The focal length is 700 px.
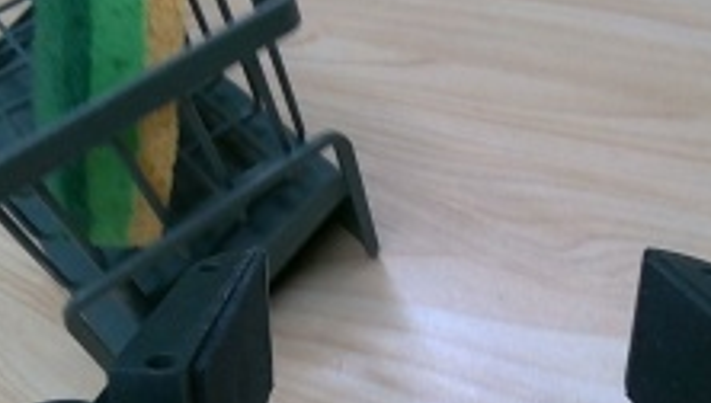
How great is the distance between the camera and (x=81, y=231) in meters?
0.183

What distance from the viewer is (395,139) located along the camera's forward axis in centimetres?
28.6

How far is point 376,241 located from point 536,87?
103 millimetres

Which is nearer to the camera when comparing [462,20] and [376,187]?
[376,187]

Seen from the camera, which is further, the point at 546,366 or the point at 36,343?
the point at 36,343

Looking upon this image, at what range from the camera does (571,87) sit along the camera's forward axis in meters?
0.285

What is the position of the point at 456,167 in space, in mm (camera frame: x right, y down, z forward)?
(39, -12, 267)

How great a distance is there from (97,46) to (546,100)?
181 mm

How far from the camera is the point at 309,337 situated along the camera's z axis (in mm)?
228

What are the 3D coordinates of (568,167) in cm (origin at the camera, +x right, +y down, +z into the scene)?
(7.9, -1.2, 25.5)

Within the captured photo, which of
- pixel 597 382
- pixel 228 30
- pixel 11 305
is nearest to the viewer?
pixel 228 30

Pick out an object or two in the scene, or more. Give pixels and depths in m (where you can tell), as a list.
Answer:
- basket [248,14]
- sponge [94,49]: 0.161 m

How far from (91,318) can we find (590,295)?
0.162 m

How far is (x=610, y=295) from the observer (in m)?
0.214

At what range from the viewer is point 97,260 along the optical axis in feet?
0.631

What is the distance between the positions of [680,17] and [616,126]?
0.075 meters

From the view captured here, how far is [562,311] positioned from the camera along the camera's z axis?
214 millimetres

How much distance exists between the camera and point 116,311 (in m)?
0.226
